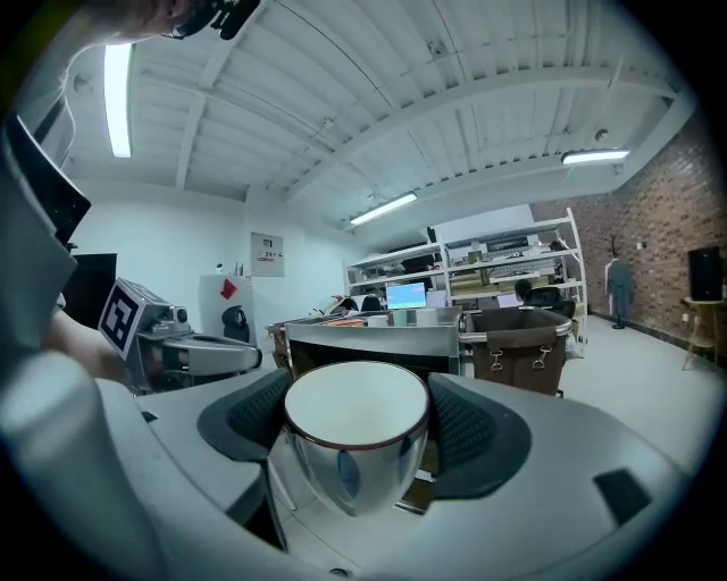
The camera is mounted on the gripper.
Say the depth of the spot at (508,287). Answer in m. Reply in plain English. The spot at (508,287) appears at a camera distance of 1.836 meters.
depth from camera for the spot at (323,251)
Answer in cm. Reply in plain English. The depth of the spot at (323,251) is 322.1 centimeters.
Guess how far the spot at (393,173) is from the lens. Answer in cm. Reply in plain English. From the viewpoint of this photo, the spot at (393,173) is 220.0 centimeters away.
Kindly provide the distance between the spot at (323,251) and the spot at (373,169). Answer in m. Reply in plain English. Going straight from the spot at (323,251) to the spot at (373,169) covers 1.709 meters.
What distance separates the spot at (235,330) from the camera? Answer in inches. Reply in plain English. The distance from the camera to the spot at (235,330) is 46.0 inches.
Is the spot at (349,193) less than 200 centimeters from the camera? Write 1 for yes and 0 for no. 0
